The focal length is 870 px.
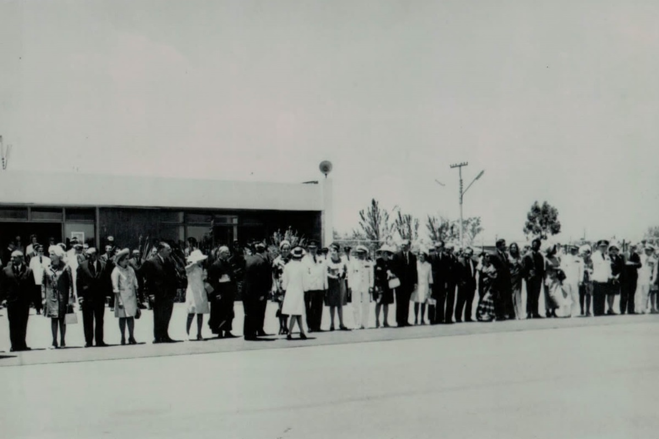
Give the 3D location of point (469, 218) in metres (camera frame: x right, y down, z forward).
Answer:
(10.97, -0.06, 67.88)

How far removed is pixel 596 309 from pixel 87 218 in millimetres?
16941

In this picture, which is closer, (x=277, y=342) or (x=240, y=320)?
(x=277, y=342)

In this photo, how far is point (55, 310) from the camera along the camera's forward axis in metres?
13.3

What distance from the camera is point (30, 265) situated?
1598 centimetres

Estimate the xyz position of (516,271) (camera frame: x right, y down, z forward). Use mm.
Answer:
(3882, 1077, 18031)

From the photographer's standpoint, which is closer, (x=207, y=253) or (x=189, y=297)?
(x=189, y=297)

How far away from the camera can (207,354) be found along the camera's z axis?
40.3 ft

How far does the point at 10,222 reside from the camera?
27031 millimetres

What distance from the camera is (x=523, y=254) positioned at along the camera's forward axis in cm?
1923

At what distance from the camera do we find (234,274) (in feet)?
49.1

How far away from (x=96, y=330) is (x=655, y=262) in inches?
508

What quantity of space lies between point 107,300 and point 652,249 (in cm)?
1317

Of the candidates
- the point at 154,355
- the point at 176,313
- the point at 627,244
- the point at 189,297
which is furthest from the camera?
the point at 627,244

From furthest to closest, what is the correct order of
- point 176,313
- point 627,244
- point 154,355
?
point 627,244 → point 176,313 → point 154,355

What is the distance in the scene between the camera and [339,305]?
16250 millimetres

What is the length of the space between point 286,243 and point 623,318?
749 centimetres

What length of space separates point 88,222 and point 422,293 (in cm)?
1522

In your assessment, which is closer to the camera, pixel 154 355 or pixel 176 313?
pixel 154 355

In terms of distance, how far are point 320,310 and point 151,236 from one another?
50.0ft

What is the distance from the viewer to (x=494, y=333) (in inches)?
587

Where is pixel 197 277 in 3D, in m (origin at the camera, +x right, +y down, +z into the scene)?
(-2.21, 0.98, 14.62)

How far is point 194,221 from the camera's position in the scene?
101 ft
